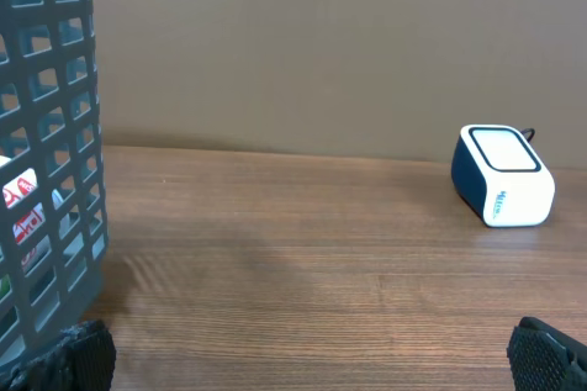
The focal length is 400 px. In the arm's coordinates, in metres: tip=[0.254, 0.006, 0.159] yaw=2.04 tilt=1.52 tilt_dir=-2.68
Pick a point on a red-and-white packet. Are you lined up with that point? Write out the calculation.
Red-and-white packet: pixel (20, 188)
Going straight down, the gripper lands: below the image
Error right in the image ≈ -0.156 m
Error up in the image ≈ 0.124 m
Image right, in the arm's axes = (cos(yaw), sin(yaw)) = (cos(2.04), sin(2.04)) = (-0.452, 0.892)
Image up, in the arm's axes = (-sin(yaw), cos(yaw)) = (-0.892, -0.452)
Move = error right × image right + error up × image up = -0.156 × (-0.452, 0.892) + 0.124 × (-0.892, -0.452) = (-0.040, -0.195) m
Goal = tip + move = (0.254, 0.006) + (-0.040, -0.195) = (0.214, -0.189) m
Distance to move = √((-0.040)² + (-0.195)²) = 0.199 m
Lined up (within 0.02 m)? 0.199 ≥ 0.02, so no
